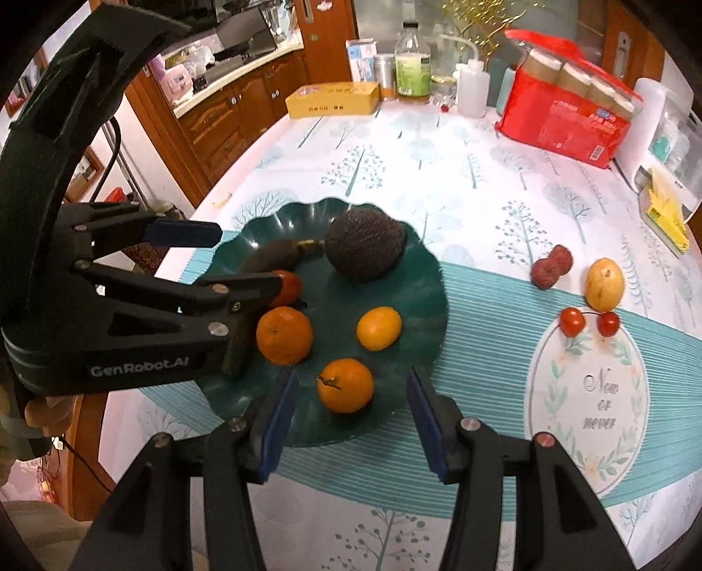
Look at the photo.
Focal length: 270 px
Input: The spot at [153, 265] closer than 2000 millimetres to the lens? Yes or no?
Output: yes
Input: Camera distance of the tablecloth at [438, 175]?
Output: about 317 millimetres
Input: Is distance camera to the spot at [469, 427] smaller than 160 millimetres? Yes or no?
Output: yes
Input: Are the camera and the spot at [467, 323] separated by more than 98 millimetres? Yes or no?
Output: yes
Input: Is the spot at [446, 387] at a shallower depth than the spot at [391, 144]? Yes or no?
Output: yes
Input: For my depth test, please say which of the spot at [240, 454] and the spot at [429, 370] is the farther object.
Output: the spot at [429, 370]
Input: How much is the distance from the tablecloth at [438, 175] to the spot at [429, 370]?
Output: about 263 millimetres
